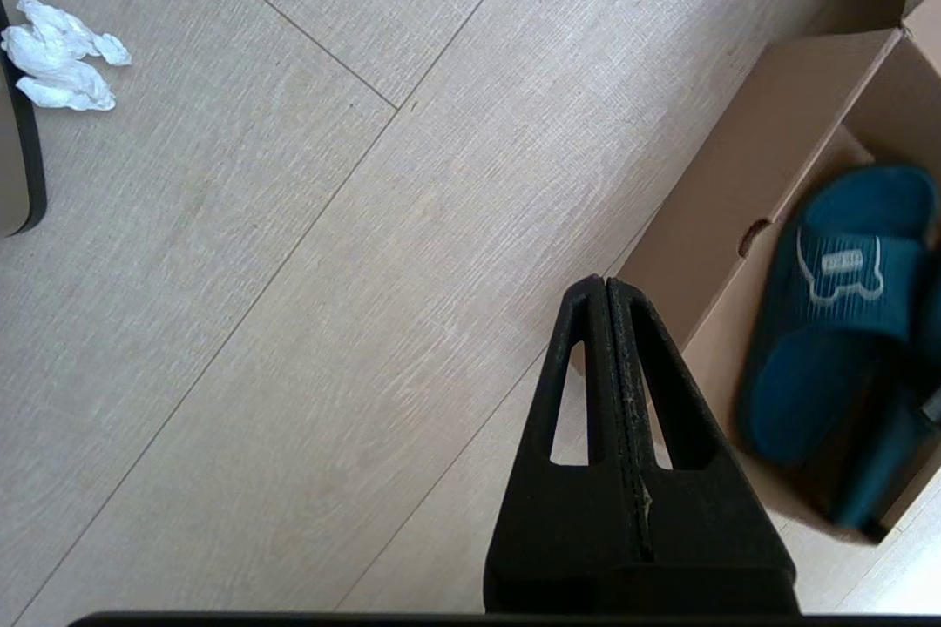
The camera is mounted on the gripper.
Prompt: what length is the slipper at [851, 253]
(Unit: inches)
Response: 11.1 inches

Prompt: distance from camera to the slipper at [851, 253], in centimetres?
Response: 47.8 centimetres

